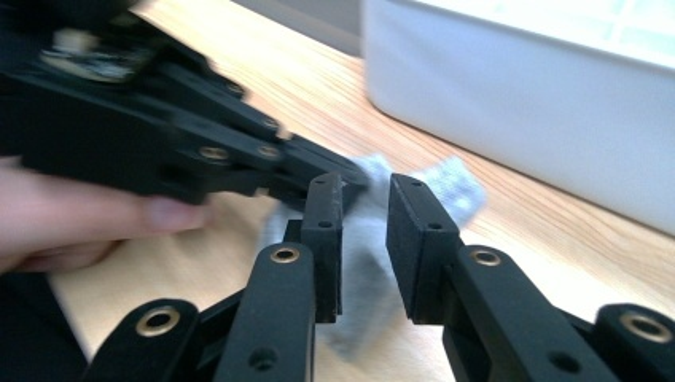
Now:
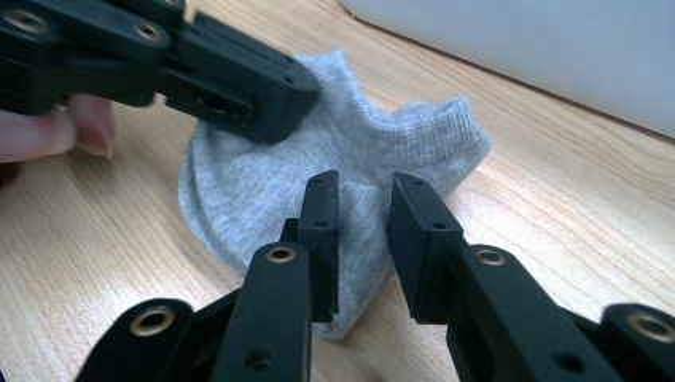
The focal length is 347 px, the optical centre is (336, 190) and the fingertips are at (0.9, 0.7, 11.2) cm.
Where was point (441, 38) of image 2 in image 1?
[450, 129]
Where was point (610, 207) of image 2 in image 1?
[592, 278]
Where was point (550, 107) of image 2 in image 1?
[541, 192]
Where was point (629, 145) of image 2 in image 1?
[607, 226]
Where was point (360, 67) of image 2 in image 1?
[393, 159]
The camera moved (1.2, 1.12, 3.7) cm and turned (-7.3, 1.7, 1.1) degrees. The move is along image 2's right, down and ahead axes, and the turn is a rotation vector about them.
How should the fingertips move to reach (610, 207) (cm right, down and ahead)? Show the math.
Match in image 1: (592, 278)
Lens distortion: small
Without the rotation = (592, 278) rotated by (7.3, -1.7, -1.1) degrees = (572, 226)
Disparity in x = 572 - 610 = -38 px
Pixels from centre = 572 - 336 = 236 px
Depth = (focal length × move right - pixels from centre × move ahead) / disparity = (347 × 1.2 - 236 × 3.7) / (-38) = (416.4 - 873.2) / (-38) = -456.8 / (-38) = 12.0 cm
Right of the camera = (x - centre x) × depth / focal length = (610 - 336) × 12.0 / 347 = 9.5 cm
Down from the camera = (y - centre y) × depth / focal length = (207 - 190) × 12.0 / 347 = 0.6 cm
Offset = (right, down, depth) - fingertips = (9.5, 0.6, 12.0) - (0.9, 0.7, 11.2) = (8.6, -0.1, 0.8) cm
Would the fingertips close on that exact spot? no
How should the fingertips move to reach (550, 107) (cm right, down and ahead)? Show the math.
Match in image 1: (541, 192)
Lens distortion: small
Without the rotation = (541, 192) rotated by (7.3, -1.7, -1.1) degrees = (528, 144)
Disparity in y = 144 - 107 = 37 px
Pixels from centre = 144 - 190 = -46 px
Depth = (focal length × move down - pixels from centre × move ahead) / disparity = (347 × 1.12 - (-46) × 3.7) / 37 = (388.64 - (-170.2)) / 37 = 558.84 / 37 = 15.1 cm
Right of the camera = (x - centre x) × depth / focal length = (550 - 336) × 15.1 / 347 = 9.3 cm
Down from the camera = (y - centre y) × depth / focal length = (107 - 190) × 15.1 / 347 = -3.6 cm
Offset = (right, down, depth) - fingertips = (9.3, -3.6, 15.1) - (0.9, 0.7, 11.2) = (8.4, -4.3, 3.9) cm
Would the fingertips close on that exact spot? no
